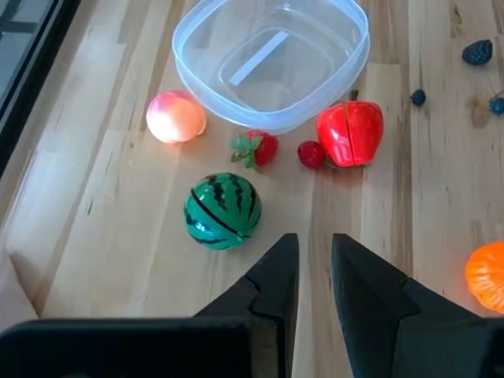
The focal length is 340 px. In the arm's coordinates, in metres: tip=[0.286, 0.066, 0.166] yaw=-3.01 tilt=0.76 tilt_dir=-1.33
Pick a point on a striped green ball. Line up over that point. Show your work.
Striped green ball: at (223, 204)
Going straight down, the gripper lands at: (325, 304)
Offset right in the picture: about -0.072 m
Offset up in the picture: about 0.065 m
Picture right, in the arm's axes = (cos(yaw), sin(yaw)) = (cos(-3.01), sin(-3.01)) = (-0.991, -0.131)
Picture up, in the arm's axes = (-sin(yaw), cos(yaw)) = (0.131, -0.991)
Move = offset right * picture right + offset up * picture up = -0.072 * (-0.991, -0.131) + 0.065 * (0.131, -0.991) = (0.080, -0.055) m
New position = tip + move = (0.286, 0.066) + (0.080, -0.055) = (0.366, 0.011) m
Length of the move = sqrt(0.080^2 + (-0.055)^2) = 0.097 m
Lined up already (within 0.02 m)? 0.097 >= 0.02, so no
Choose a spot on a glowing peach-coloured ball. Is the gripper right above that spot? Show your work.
Glowing peach-coloured ball: at (176, 114)
Going straight down, the gripper lands at: (325, 304)
Offset right in the picture: about -0.128 m
Offset up in the picture: about 0.160 m
Picture right, in the arm's axes = (cos(yaw), sin(yaw)) = (cos(-3.01), sin(-3.01)) = (-0.991, -0.131)
Picture up, in the arm's axes = (-sin(yaw), cos(yaw)) = (0.131, -0.991)
Move = offset right * picture right + offset up * picture up = -0.128 * (-0.991, -0.131) + 0.160 * (0.131, -0.991) = (0.148, -0.142) m
New position = tip + move = (0.286, 0.066) + (0.148, -0.142) = (0.434, -0.076) m
Length of the move = sqrt(0.148^2 + (-0.142)^2) = 0.205 m
Lined up (within 0.02 m)? 0.205 >= 0.02, so no
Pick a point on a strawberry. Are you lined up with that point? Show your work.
Strawberry: at (256, 143)
Going straight down, the gripper lands at: (325, 304)
Offset right in the picture: about -0.056 m
Offset up in the picture: about 0.133 m
Picture right, in the arm's axes = (cos(yaw), sin(yaw)) = (cos(-3.01), sin(-3.01)) = (-0.991, -0.131)
Picture up, in the arm's axes = (-sin(yaw), cos(yaw)) = (0.131, -0.991)
Move = offset right * picture right + offset up * picture up = -0.056 * (-0.991, -0.131) + 0.133 * (0.131, -0.991) = (0.073, -0.124) m
New position = tip + move = (0.286, 0.066) + (0.073, -0.124) = (0.359, -0.058) m
Length of the move = sqrt(0.073^2 + (-0.124)^2) = 0.144 m
Lined up (within 0.02 m)? 0.144 >= 0.02, so no
